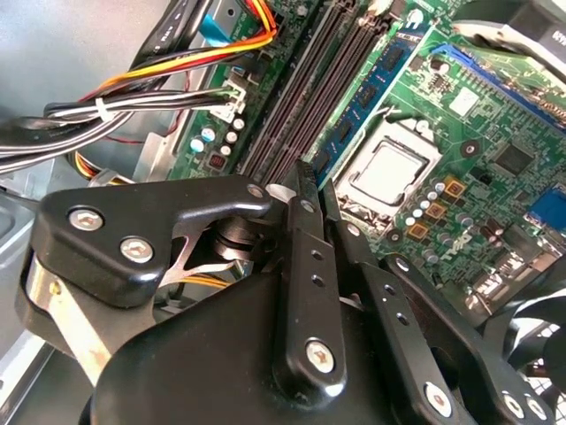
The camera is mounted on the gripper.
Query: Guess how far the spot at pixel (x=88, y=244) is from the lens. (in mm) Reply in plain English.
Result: The distance from the camera to the spot at pixel (x=88, y=244) is 68 millimeters.
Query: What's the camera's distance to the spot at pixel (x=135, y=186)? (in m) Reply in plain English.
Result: The camera sees the spot at pixel (x=135, y=186) at a depth of 0.090 meters.
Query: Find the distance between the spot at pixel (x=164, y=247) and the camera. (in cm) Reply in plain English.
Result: The range from the camera to the spot at pixel (x=164, y=247) is 7.7 centimeters.
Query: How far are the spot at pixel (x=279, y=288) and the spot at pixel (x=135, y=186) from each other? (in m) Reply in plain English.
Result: The actual distance between the spot at pixel (x=279, y=288) and the spot at pixel (x=135, y=186) is close to 0.045 meters.
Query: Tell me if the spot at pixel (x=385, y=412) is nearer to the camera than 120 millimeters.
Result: Yes
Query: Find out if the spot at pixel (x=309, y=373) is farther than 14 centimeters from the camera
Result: No
